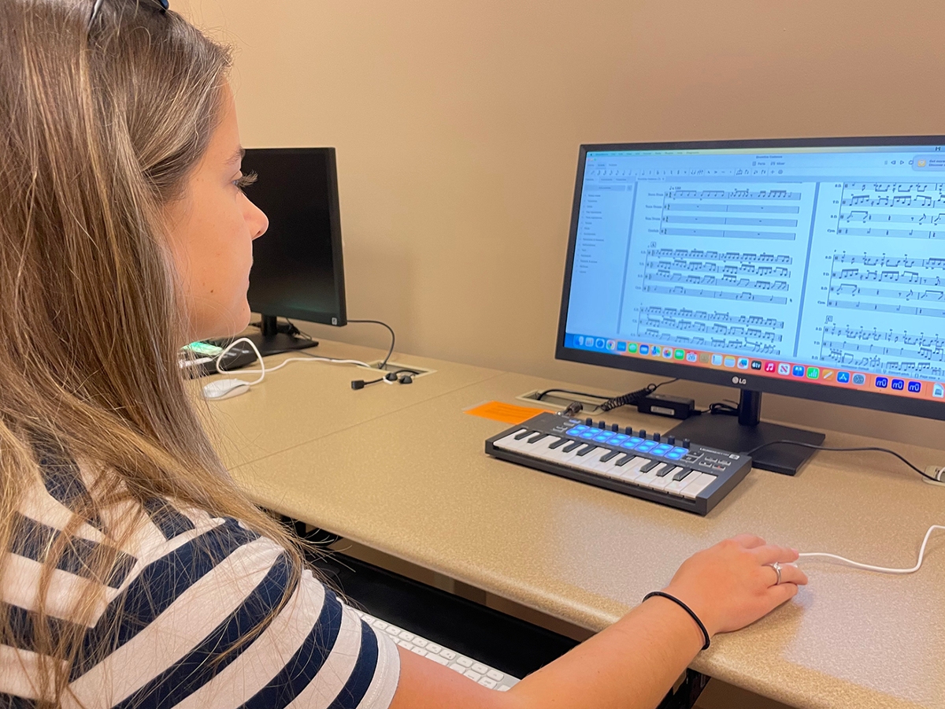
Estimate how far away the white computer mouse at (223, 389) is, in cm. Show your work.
Endpoints: (203, 394), (250, 383)
Real span ≈ 9.2 cm
Span in pixels = sqrt((250 - 203)^2 + (394 - 383)^2) = 48 px
Focal length ≈ 700 px
Depth = focal length * real span / span in pixels = 700 * 9.2 / 48 = 134.2 cm
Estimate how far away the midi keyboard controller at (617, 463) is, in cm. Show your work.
Endpoints: (503, 431), (734, 488)
Real span ≈ 32.3 cm
Span in pixels = sqrt((734 - 503)^2 + (488 - 431)^2) = 238 px
Depth = focal length * real span / span in pixels = 700 * 32.3 / 238 = 95.0 cm
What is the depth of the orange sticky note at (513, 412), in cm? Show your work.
Endpoints: (463, 411), (551, 411)
Real span ≈ 15.7 cm
Span in pixels = 551 - 463 = 88 px
Depth = focal length * real span / span in pixels = 700 * 15.7 / 88 = 124.9 cm
